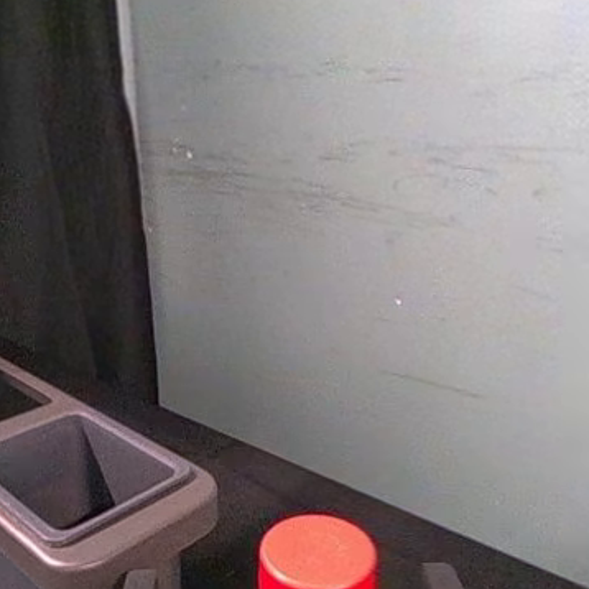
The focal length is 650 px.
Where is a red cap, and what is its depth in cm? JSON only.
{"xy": [318, 561], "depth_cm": 15.9}
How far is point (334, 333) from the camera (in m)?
0.825
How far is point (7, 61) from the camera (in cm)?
82.2
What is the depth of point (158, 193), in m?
0.938
